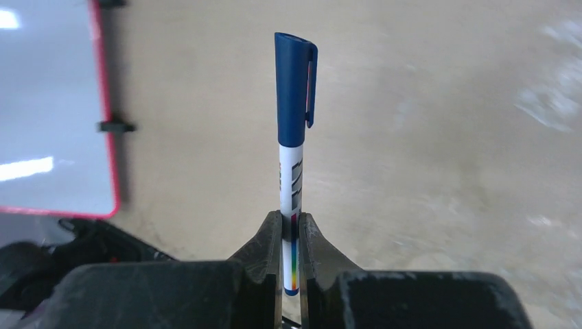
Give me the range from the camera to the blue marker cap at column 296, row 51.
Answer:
9.7 cm.
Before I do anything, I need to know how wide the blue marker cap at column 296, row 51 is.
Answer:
1.4 cm.
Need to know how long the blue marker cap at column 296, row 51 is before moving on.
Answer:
3.9 cm.
